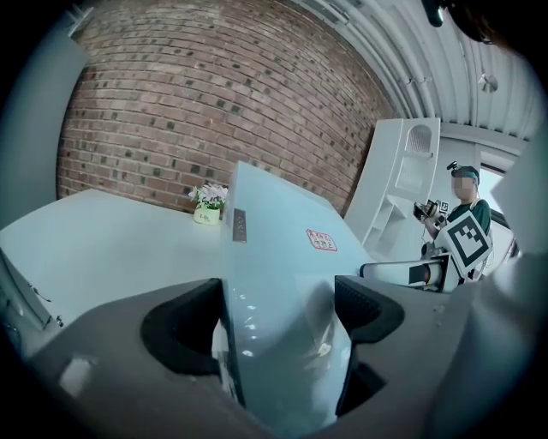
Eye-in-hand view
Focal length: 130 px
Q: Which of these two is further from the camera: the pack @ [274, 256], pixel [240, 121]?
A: The more distant is pixel [240, 121].
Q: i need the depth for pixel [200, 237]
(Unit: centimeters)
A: Close to 46.9 cm.
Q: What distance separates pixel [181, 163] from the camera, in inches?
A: Somewhere near 20.3 in.
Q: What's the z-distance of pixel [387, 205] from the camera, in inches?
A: About 34.9 in.
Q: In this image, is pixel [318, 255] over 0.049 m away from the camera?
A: Yes
